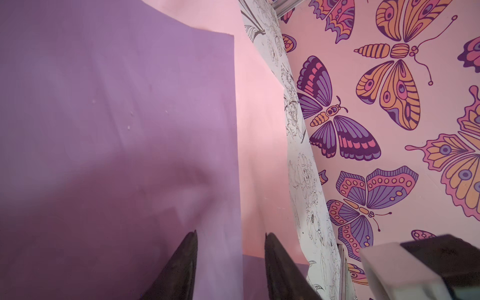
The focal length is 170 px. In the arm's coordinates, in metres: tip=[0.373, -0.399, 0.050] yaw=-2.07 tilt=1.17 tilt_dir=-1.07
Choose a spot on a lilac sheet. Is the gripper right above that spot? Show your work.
Lilac sheet: pixel (130, 140)
Spot straight below the gripper: (189, 241)
Offset right in the image ≈ -0.052 m
Offset up in the image ≈ 0.049 m
Image right, in the arm's axes = (cos(yaw), sin(yaw)) = (cos(-2.07), sin(-2.07)) = (-0.479, -0.878)
Image up, in the arm's axes = (-sin(yaw), cos(yaw)) = (0.878, -0.479)
Move = offset right · image right + offset up · image up = -0.052 · (-0.479, -0.878) + 0.049 · (0.878, -0.479) = (0.068, 0.022) m
Goal = tip + move = (0.373, -0.399) + (0.068, 0.022) = (0.441, -0.377) m
Length of the move = √(0.068² + 0.022²) = 0.071 m
Lined up (within 0.02 m)? 0.071 ≥ 0.02, so no
